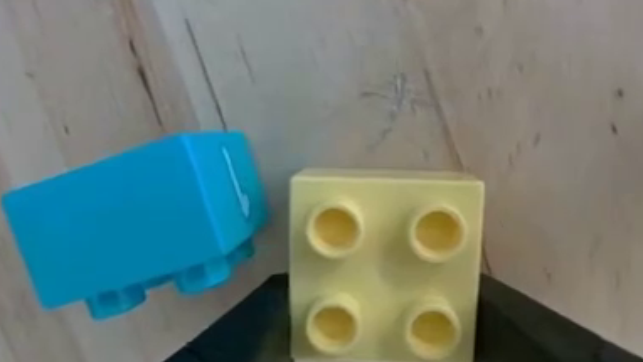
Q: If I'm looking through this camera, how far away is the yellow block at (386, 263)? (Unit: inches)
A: Estimated at 3 in.
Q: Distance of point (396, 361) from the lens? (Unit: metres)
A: The depth is 0.09 m.
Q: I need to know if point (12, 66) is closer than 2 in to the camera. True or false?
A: false
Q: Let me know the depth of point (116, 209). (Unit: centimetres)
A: Depth: 8 cm.
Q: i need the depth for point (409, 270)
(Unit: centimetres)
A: About 9 cm.
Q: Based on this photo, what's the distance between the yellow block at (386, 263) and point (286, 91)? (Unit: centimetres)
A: About 4 cm apart.
